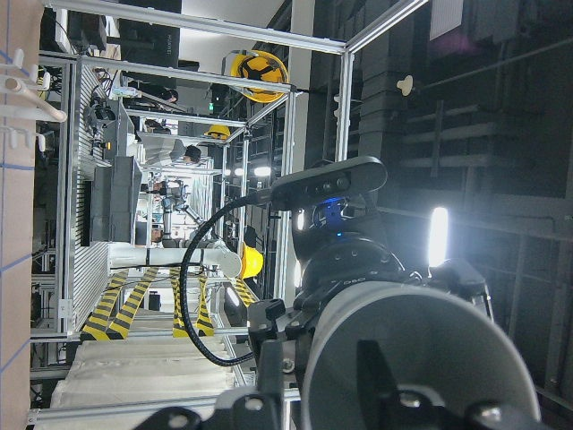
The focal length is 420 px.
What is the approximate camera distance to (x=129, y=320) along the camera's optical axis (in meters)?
2.010

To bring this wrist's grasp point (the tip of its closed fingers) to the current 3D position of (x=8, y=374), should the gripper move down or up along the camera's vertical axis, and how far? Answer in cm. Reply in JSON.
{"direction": "down", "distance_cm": 33.0}

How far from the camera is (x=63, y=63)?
166.0 cm

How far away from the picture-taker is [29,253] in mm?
1141

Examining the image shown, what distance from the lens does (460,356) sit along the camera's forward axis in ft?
0.557

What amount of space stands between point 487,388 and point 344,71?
1284 millimetres

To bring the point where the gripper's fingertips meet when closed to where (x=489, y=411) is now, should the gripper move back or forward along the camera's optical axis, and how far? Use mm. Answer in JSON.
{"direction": "back", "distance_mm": 57}

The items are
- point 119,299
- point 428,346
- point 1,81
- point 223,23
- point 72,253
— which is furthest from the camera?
point 119,299

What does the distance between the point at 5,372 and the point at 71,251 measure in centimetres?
77.7

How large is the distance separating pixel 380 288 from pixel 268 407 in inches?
2.66

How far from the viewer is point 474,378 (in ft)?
0.534

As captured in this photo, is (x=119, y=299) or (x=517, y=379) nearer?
(x=517, y=379)

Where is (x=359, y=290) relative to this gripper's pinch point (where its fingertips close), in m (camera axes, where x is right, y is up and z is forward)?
(0.016, 0.028, 0.007)

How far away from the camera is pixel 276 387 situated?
123mm

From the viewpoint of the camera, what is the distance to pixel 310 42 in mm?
1307

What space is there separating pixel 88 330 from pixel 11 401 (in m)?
0.831

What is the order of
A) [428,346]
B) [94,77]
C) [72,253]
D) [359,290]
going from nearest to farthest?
[359,290]
[428,346]
[72,253]
[94,77]

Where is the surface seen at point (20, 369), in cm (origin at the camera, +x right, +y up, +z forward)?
(-71.7, -40.7, 110.2)

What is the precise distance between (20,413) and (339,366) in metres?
1.284

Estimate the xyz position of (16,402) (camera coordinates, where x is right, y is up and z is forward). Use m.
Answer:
(-0.713, -0.487, 1.081)

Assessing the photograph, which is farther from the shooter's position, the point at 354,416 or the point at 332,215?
the point at 332,215

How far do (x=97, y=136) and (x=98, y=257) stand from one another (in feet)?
2.385

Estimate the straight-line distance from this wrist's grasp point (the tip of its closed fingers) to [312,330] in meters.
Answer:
0.041

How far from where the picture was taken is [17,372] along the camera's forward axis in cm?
107.8

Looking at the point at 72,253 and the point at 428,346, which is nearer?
the point at 428,346

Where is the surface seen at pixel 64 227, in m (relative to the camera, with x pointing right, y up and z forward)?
(-0.907, -0.042, 1.679)

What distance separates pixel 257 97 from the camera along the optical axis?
1947mm
